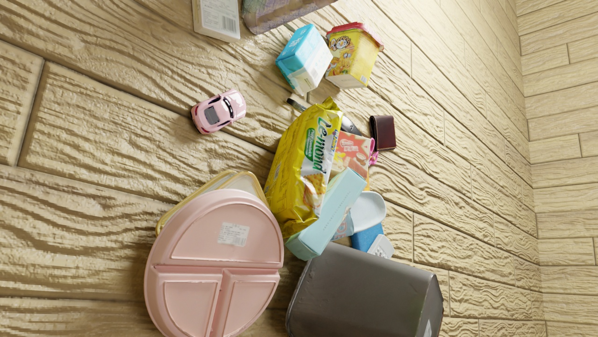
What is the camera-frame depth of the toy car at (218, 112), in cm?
71.9
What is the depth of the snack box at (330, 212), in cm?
77.3
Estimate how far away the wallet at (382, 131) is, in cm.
116.0
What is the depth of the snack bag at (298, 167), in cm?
76.1
